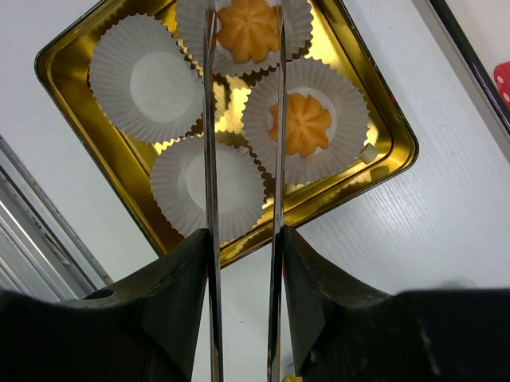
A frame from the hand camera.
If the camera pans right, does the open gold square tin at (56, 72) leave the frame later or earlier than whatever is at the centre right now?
earlier
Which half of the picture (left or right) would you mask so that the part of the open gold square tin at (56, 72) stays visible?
right
